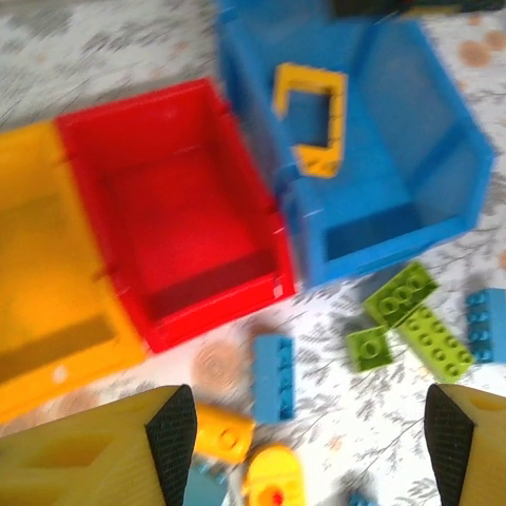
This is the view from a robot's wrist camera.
(1) Judging by the photo, is the yellow bin at pixel (15, 265) more to the left or more to the right than the blue brick at pixel (489, 326)? Answer in JSON.
Solution: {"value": "left"}
(2) In terms of horizontal position, is the red bin at pixel (174, 211) to the right of the gripper? Answer in JSON.
Solution: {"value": false}
(3) I need the red bin at pixel (174, 211) at the blue bin at pixel (458, 138). Do I move it left or right in the picture? Answer in JSON.
Solution: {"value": "right"}
(4) To get to the blue brick at pixel (489, 326), what vertical direction in the photo does the red bin at pixel (174, 211) need to move in? Answer in JSON.
Solution: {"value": "down"}
